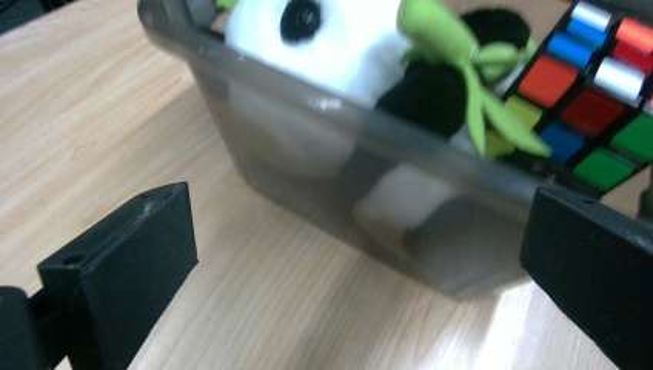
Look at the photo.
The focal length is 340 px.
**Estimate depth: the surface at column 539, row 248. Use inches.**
Around 3.3 in

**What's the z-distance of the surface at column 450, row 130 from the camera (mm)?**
Around 132 mm

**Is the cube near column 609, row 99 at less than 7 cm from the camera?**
No

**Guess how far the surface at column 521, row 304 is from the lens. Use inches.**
Around 8.2 in

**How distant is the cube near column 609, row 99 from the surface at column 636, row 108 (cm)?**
Around 0.8 cm

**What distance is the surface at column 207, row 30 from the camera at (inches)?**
Around 7.0 in

